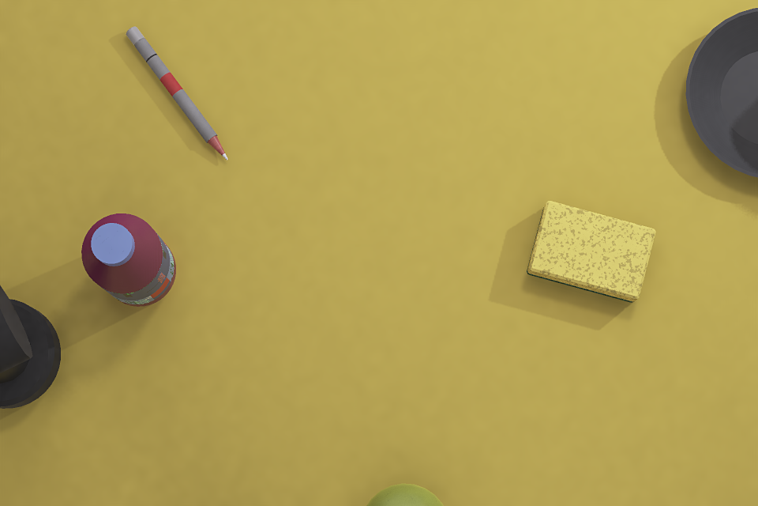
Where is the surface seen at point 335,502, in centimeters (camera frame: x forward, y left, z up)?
(133.5, 3.5, -19.8)

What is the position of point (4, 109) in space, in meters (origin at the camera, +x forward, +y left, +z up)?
(1.383, 0.308, 0.118)

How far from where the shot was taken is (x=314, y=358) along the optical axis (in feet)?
4.44

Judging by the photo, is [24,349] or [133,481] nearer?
[24,349]

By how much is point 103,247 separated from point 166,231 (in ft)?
0.49

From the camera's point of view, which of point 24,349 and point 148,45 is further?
point 148,45

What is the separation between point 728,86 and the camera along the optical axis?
1.38 meters

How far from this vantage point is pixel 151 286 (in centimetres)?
128.9

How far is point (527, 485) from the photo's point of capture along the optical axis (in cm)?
133.7

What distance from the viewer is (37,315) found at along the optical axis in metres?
1.32

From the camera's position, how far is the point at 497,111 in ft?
4.53

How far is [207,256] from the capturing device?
136.5 cm

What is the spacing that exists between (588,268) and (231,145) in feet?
1.01

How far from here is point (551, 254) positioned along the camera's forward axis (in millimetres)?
1337

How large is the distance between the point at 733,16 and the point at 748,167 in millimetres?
124

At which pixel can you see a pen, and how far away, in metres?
(174, 89), 1.374 metres

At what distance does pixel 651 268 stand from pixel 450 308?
0.544 feet

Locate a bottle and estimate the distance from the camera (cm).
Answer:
(129, 259), 123.3 cm
